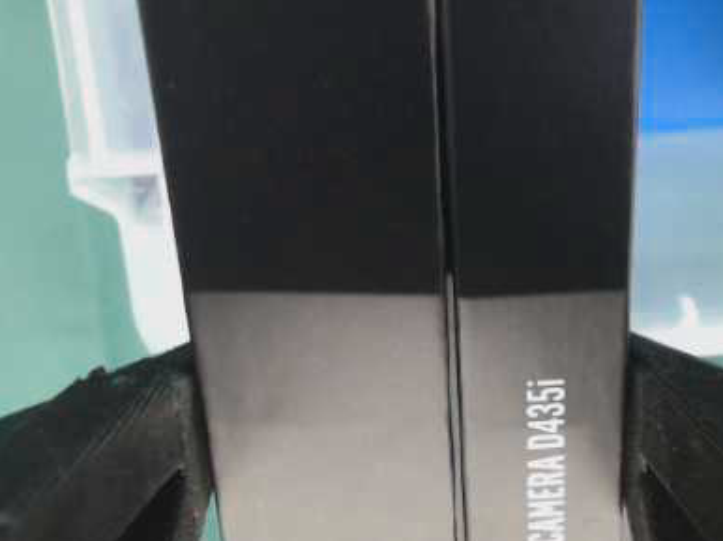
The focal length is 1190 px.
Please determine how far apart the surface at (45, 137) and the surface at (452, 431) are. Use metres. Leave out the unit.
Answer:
0.327
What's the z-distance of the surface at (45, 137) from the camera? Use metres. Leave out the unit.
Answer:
0.443
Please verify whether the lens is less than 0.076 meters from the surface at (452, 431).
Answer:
No.
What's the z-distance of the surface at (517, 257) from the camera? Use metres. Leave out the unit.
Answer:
0.142
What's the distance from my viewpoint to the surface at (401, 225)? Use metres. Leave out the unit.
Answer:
0.141
